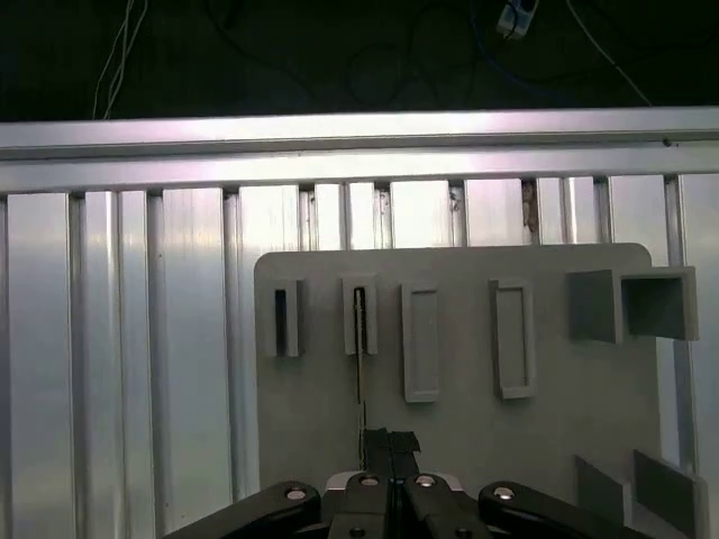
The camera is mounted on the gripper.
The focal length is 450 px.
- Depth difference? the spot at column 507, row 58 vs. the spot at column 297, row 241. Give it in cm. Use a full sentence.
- Behind the spot at column 297, row 241, at a greater camera distance, sits the spot at column 507, row 58, by 86.0 centimeters.
